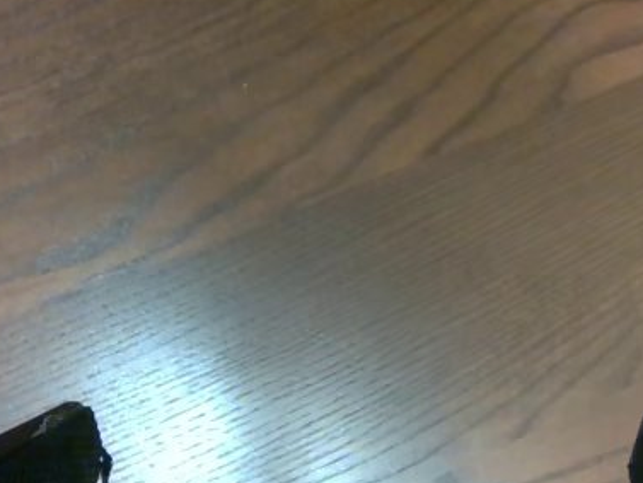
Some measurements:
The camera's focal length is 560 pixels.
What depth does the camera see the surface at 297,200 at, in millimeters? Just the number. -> 266
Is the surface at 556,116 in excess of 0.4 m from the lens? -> Nope
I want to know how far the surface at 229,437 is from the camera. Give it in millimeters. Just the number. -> 288
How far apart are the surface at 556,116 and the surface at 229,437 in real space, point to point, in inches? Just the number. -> 9.3
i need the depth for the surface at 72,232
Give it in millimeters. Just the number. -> 253
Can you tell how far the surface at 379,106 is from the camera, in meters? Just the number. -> 0.261
